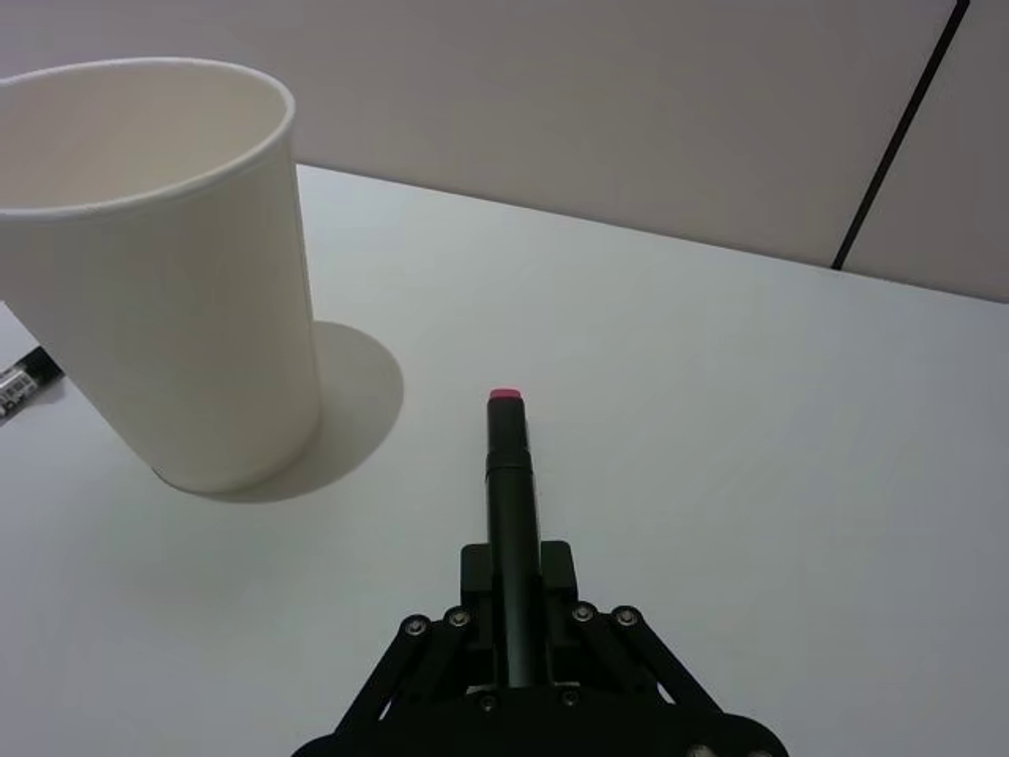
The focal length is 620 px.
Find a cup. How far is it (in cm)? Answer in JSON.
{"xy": [158, 268], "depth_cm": 14.0}
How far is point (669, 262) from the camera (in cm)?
31.1
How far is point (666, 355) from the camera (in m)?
0.274
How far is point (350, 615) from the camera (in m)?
0.195
